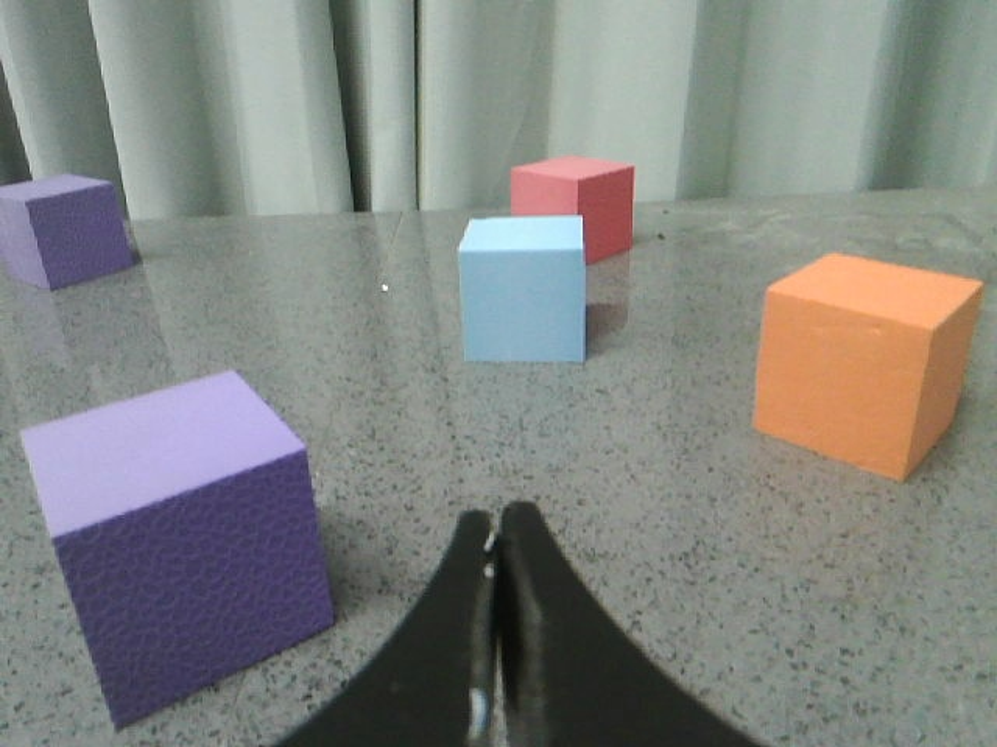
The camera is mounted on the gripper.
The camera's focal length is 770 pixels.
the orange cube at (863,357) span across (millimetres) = 80
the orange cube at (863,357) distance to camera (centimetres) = 27.6
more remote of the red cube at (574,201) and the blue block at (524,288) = red cube
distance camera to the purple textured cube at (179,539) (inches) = 7.5
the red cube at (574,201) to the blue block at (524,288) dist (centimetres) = 15.4
